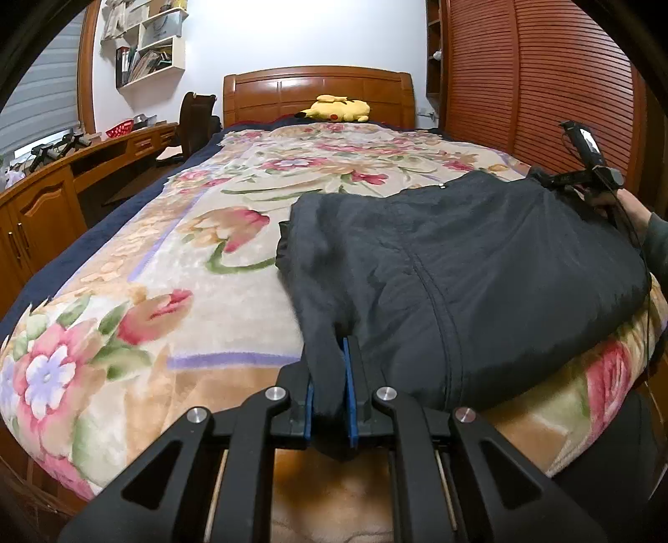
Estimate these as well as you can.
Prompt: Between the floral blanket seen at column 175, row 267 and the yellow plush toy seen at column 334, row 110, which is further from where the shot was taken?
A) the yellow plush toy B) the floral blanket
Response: A)

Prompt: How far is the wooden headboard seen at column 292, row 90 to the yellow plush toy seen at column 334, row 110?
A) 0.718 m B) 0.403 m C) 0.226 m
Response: B)

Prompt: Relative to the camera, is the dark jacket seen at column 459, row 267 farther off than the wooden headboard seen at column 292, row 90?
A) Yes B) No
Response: B)

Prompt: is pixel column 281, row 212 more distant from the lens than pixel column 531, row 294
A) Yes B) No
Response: A)

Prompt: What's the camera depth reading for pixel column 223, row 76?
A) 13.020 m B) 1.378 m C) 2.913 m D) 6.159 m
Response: B)

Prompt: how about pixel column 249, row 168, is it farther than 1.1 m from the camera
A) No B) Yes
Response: A)

